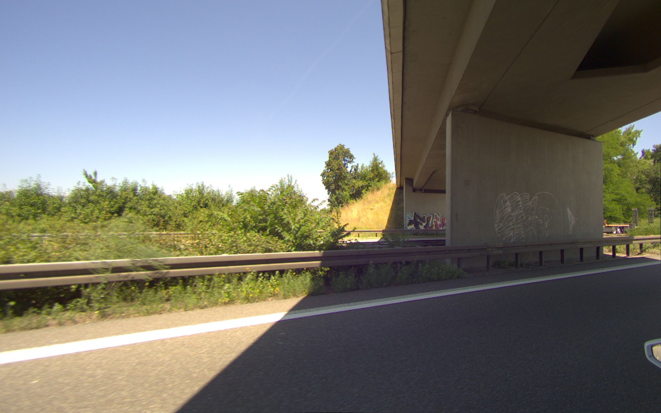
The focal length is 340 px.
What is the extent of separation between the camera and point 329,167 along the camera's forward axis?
5378 centimetres

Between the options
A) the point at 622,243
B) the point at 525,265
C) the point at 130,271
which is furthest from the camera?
the point at 622,243

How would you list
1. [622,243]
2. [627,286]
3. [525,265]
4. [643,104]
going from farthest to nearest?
[622,243] > [643,104] > [525,265] > [627,286]

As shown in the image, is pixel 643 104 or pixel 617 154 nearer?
pixel 643 104

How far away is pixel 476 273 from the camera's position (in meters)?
7.89

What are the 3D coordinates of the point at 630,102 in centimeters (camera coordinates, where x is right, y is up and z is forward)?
(931, 321, 1060)

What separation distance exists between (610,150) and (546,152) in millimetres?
65920

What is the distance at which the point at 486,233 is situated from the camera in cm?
1065

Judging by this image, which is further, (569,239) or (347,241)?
(569,239)

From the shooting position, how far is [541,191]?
12.3m

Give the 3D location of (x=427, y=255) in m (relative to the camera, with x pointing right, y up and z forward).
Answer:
(2.24, -1.07, 8.06)

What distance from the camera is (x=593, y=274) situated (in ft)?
27.4

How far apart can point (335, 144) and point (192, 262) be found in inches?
1993

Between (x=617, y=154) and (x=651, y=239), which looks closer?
(x=651, y=239)

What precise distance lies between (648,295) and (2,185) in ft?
118

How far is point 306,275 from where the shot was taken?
6.19 meters

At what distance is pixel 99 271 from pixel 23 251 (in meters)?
1.09

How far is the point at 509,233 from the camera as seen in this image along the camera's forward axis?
444 inches

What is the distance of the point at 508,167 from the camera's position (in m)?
11.2

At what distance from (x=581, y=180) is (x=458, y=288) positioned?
10983mm

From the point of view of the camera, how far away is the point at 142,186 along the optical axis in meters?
29.2

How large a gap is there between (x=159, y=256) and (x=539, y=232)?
1224cm

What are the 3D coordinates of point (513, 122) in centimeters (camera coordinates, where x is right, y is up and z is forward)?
(608, 283, 1145)
